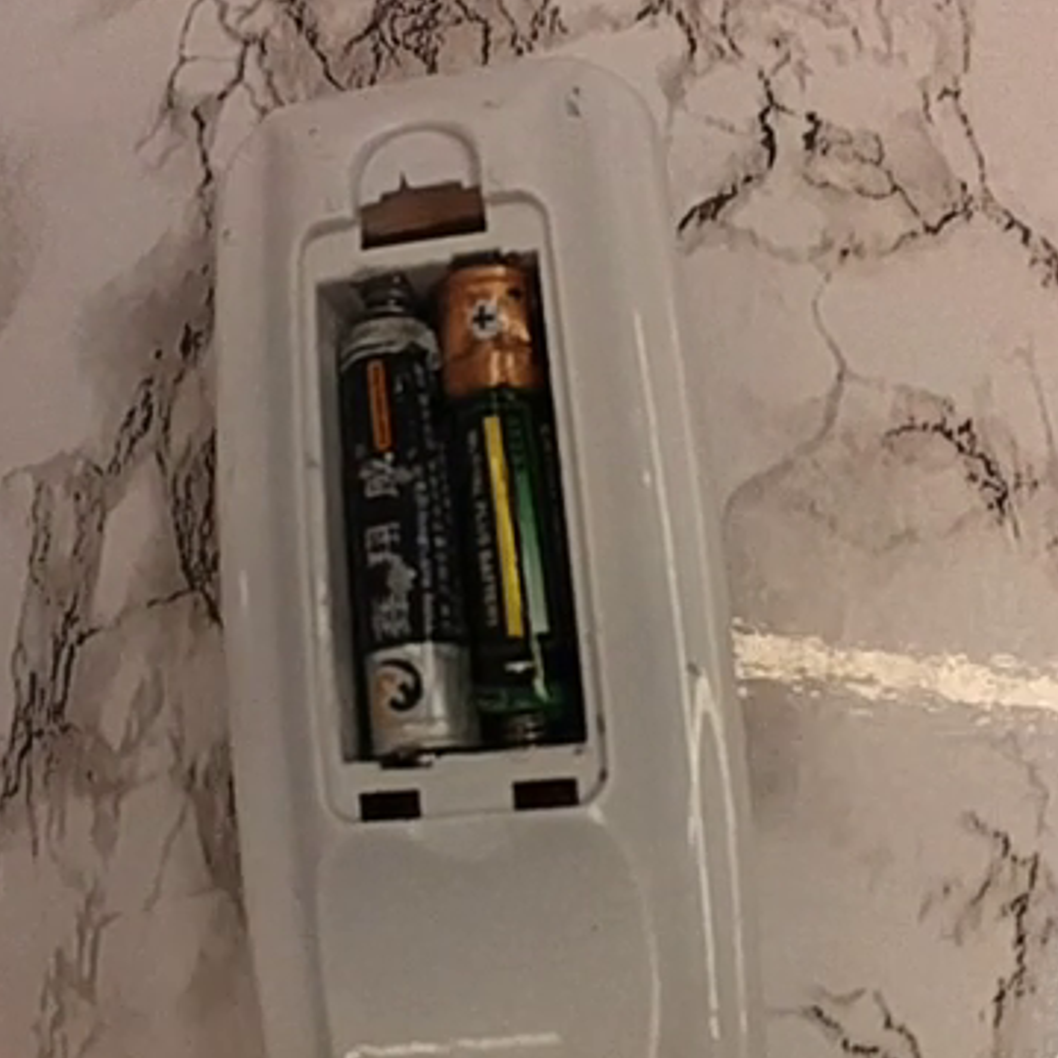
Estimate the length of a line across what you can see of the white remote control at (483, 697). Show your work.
True size ≈ 4.6 cm
Endpoints: (231, 721), (728, 674)
Size in the image = √((728 − 231)² + (721 − 674)²) = 499 px
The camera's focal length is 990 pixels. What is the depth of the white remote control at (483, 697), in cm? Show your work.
Distance from the camera = focal length × true size / size in the image = 990 × 4.6 / 499 = 9.1 cm
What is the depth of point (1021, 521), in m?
0.119
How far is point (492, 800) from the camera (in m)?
0.085
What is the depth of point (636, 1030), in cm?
8.1
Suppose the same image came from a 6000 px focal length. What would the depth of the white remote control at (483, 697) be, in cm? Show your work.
Distance from the camera = focal length × true size / size in the image = 6000 × 4.6 / 499 = 55.3 cm
